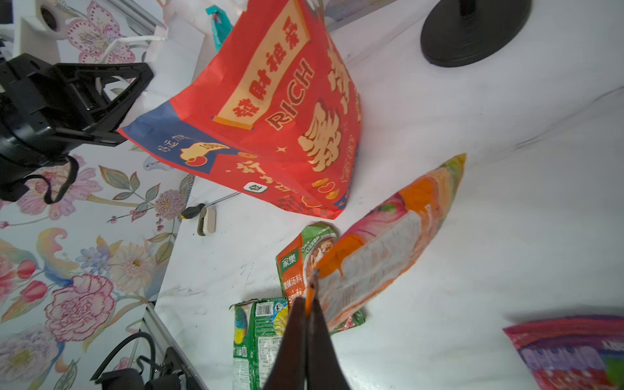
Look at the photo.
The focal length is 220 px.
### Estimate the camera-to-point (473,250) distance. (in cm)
22 centimeters

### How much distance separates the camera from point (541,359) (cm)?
16 centimeters

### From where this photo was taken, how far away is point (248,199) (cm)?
49 centimeters

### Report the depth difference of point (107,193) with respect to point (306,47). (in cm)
42 centimeters

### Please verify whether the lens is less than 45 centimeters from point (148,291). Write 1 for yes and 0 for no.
0

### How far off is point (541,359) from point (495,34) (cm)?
30 centimeters

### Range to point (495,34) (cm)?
26 centimeters

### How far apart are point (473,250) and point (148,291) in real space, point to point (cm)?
83 centimeters

